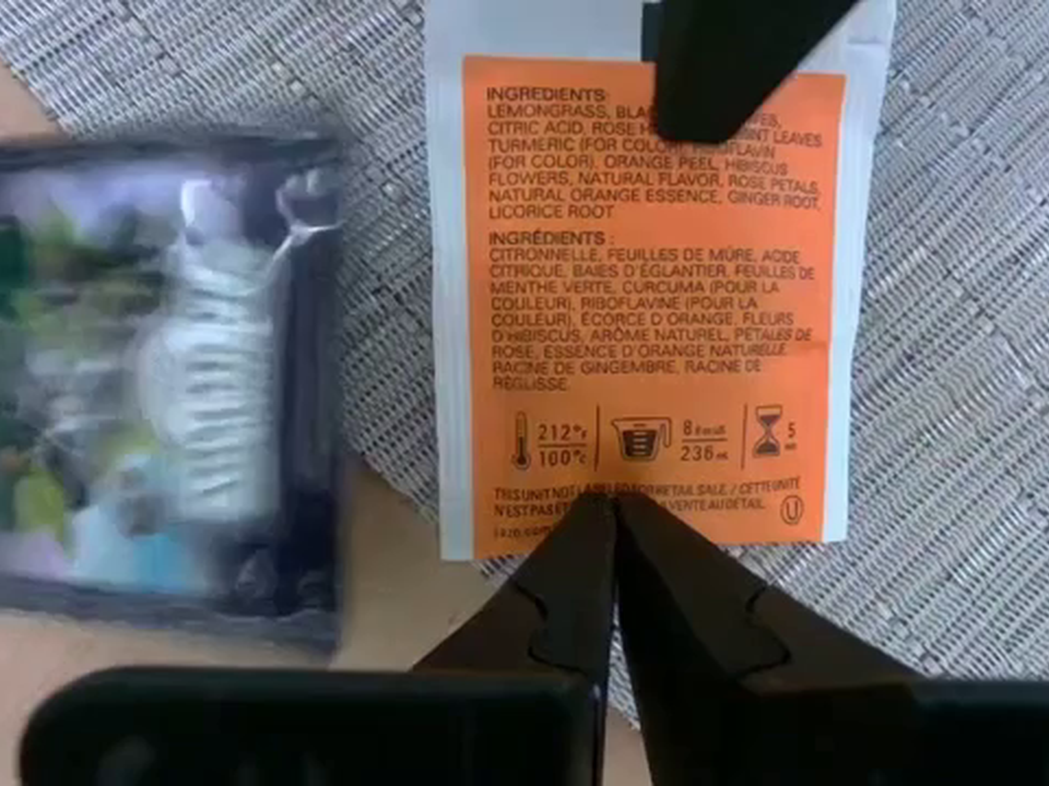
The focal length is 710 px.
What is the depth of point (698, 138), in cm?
10.4
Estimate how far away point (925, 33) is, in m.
0.115
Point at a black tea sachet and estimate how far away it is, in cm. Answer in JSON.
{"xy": [105, 394], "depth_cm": 9.9}
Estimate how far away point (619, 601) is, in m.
0.094
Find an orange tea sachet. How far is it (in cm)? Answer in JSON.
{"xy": [650, 308], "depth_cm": 10.5}
